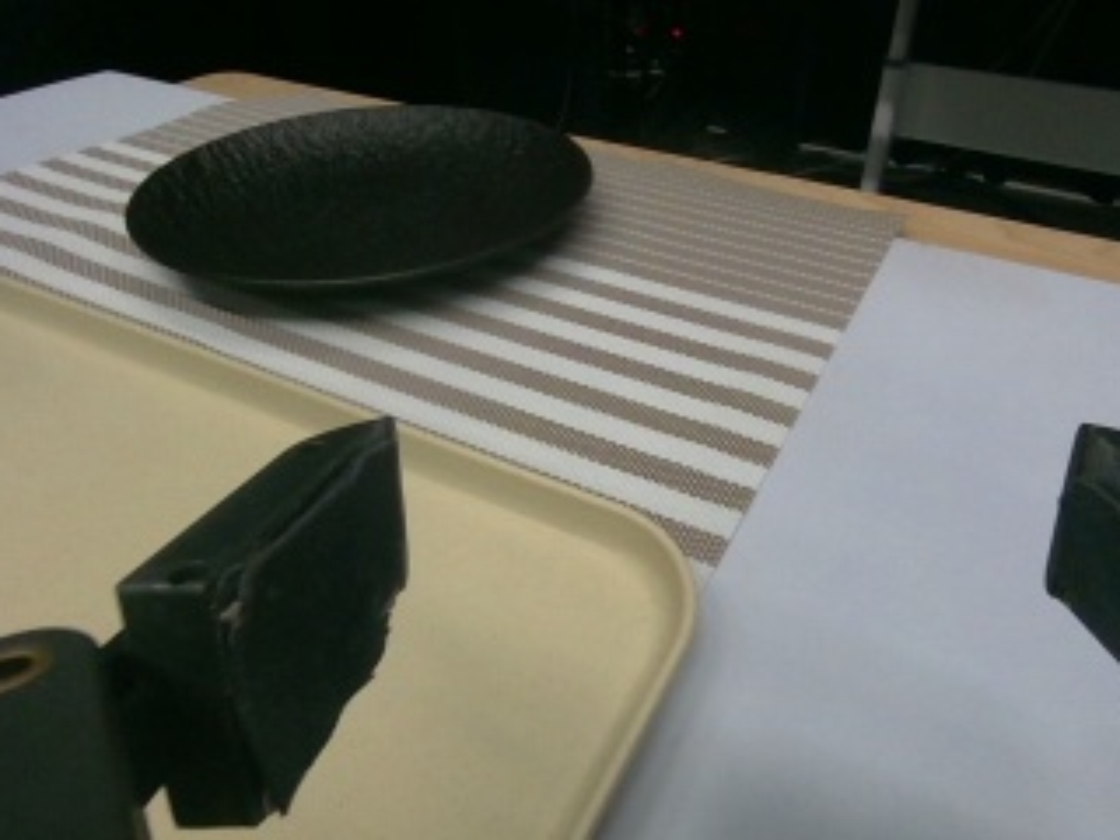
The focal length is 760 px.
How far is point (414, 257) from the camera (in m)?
0.327
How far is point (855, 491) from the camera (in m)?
0.236
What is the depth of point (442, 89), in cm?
147.6
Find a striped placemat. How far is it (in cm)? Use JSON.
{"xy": [610, 358], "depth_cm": 28.8}
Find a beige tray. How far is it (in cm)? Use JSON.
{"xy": [92, 428], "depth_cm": 24.6}
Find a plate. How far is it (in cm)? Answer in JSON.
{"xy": [355, 197], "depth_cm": 37.6}
